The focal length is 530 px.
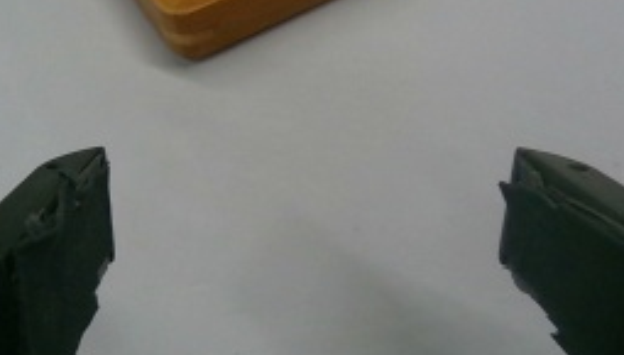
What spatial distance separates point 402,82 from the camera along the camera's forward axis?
16.8 centimetres

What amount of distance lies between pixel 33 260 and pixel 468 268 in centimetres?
10.5

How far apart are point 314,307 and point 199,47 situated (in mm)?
88

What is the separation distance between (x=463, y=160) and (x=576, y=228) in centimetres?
7.6

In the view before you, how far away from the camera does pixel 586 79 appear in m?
0.170

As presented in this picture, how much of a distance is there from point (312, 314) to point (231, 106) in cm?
6.8

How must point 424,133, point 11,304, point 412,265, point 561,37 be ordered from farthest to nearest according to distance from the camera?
point 561,37
point 424,133
point 412,265
point 11,304

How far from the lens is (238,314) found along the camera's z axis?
0.131 metres

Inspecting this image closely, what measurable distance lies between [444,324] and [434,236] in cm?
2.3

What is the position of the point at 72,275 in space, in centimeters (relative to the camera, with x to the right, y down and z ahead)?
(-3.6, 1.5, 7.6)

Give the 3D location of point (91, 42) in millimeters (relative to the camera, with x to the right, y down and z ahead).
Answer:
(-77, -47, 176)

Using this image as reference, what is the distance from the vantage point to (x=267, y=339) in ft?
0.420

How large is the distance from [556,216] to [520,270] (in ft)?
0.046

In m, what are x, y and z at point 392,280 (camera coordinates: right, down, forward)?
(0.020, 0.025, 0.136)

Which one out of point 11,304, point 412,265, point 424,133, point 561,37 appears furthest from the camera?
point 561,37

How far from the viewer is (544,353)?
0.422ft

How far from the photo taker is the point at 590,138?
159mm

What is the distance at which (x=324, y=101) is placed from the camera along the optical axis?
16.4 centimetres

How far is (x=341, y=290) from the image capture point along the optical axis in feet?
0.441

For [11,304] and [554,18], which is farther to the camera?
[554,18]

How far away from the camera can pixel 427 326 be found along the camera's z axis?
0.429 feet
